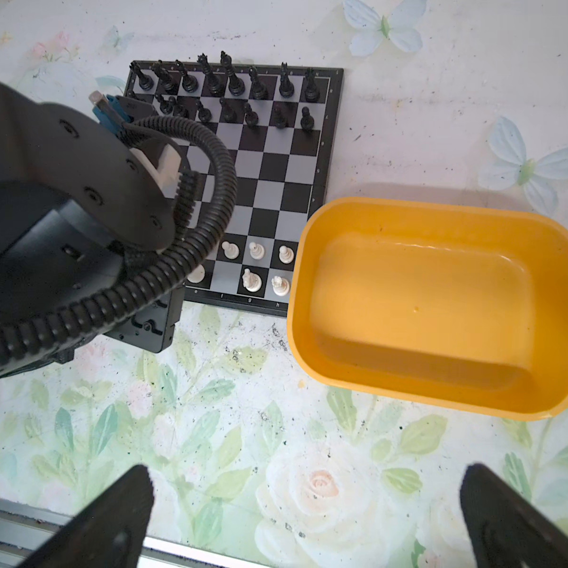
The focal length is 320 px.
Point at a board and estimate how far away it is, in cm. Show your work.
Pixel: (282, 158)
Edge pixels: (228, 307), (262, 65)
Apparent span = sqrt((262 - 228)^2 + (307 - 65)^2) = 244 px
Actual span: about 28.4 cm
Depth = focal length * actual span / apparent span = 320 * 28.4 / 244 = 37.2 cm
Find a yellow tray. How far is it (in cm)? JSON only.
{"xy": [440, 310], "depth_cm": 33.3}
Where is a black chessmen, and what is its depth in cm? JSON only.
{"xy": [285, 87], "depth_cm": 37.6}
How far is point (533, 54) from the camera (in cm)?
36.9
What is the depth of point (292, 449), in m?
0.335
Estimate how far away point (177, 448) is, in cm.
35.1
